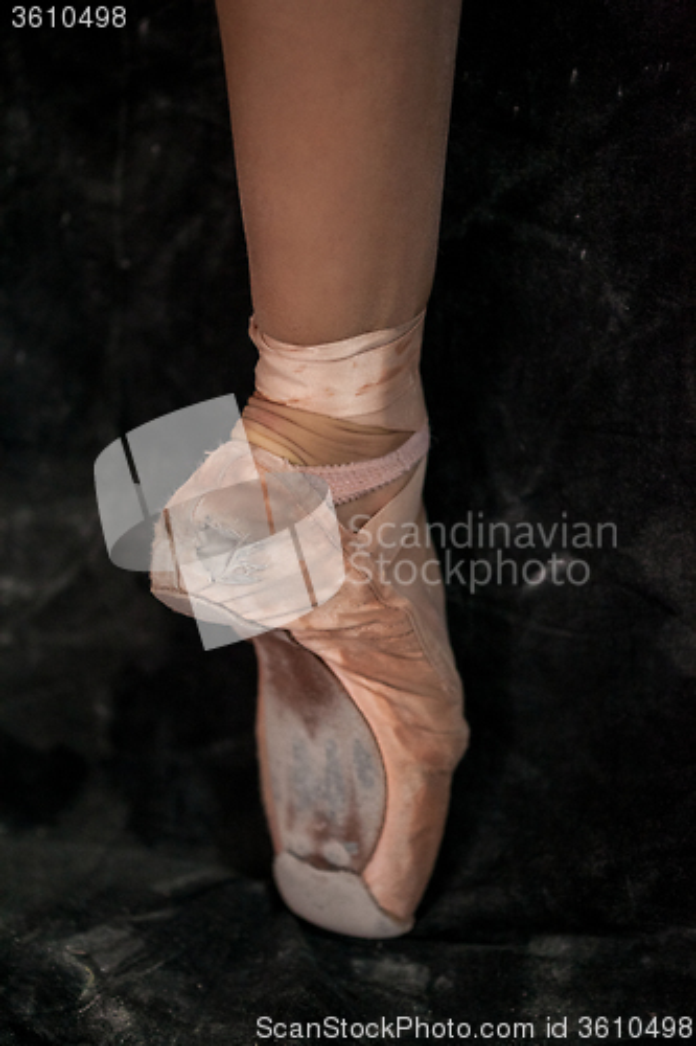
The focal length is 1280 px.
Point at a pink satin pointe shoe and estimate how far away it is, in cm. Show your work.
Pixel: (333, 632)
Edge pixels: (299, 348), (366, 934)
Size in the image = √((366 − 299)² + (934 − 348)²) = 590 px
Real size ≈ 22.3 cm
Distance from the camera = focal length × real size ÷ size in the image = 1280 × 22.3 ÷ 590 = 48.4 cm
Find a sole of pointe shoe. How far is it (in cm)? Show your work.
Pixel: (320, 791)
Edge pixels: (287, 632), (352, 936)
Size in the image = √((352 − 287)² + (936 − 632)²) = 311 px
Real size ≈ 12.7 cm
Distance from the camera = focal length × real size ÷ size in the image = 1280 × 12.7 ÷ 311 = 52.3 cm
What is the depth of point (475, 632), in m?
0.56
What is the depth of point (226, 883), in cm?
57.1
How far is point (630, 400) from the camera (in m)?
0.50
